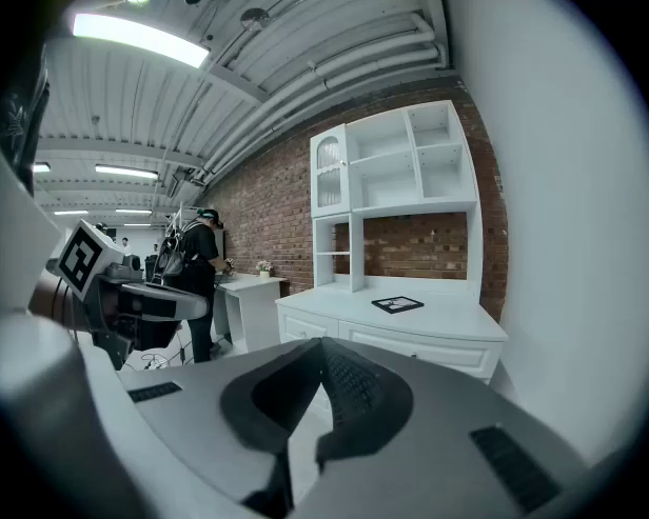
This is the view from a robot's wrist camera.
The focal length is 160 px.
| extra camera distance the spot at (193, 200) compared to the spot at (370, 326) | 2790 mm |
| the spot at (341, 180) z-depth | 947 mm |
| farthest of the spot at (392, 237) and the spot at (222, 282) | the spot at (222, 282) |
